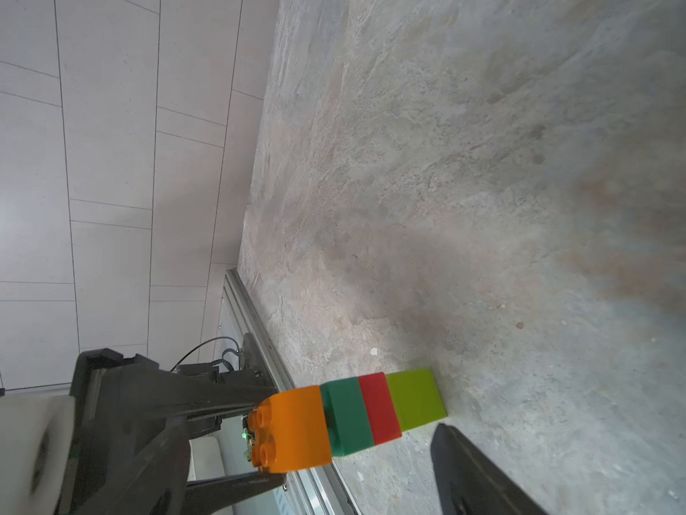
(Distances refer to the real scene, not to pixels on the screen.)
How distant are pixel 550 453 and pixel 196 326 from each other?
29.35 inches

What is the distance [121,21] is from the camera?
434 millimetres

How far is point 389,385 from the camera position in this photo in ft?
0.59

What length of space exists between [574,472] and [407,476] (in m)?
0.12

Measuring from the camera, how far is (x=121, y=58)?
1.475ft

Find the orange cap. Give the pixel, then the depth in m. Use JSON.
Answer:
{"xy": [292, 431], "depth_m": 0.135}

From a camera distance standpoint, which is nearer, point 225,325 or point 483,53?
point 483,53

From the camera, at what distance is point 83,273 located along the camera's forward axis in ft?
1.75

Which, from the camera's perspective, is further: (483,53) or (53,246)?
(53,246)

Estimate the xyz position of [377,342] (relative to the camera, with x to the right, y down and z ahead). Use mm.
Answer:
(29, 71, 258)

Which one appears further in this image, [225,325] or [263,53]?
[225,325]

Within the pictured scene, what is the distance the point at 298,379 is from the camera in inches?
14.55

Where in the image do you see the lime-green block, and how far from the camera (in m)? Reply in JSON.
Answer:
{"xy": [416, 397], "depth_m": 0.189}

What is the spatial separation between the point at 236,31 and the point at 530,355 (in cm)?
62.9

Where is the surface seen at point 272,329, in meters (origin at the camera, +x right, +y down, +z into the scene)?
(-0.116, 0.109, 0.448)

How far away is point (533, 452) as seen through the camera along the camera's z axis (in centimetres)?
16.1

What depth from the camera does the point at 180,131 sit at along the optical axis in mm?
531

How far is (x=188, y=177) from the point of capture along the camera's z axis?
56.8cm

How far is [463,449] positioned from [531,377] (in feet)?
0.35
